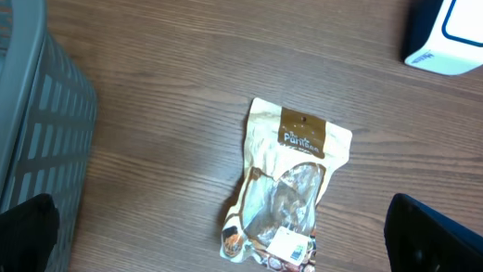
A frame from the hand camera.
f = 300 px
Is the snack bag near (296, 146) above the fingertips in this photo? Yes
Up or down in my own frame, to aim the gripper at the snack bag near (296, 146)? Down
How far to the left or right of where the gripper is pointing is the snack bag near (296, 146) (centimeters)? Right by 12.2 cm
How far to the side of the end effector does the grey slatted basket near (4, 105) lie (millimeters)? Left by 104 mm
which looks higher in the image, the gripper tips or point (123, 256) The gripper tips
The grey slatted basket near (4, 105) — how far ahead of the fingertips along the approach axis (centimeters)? Around 6.7 cm
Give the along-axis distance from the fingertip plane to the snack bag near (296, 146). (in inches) Around 10.8 in
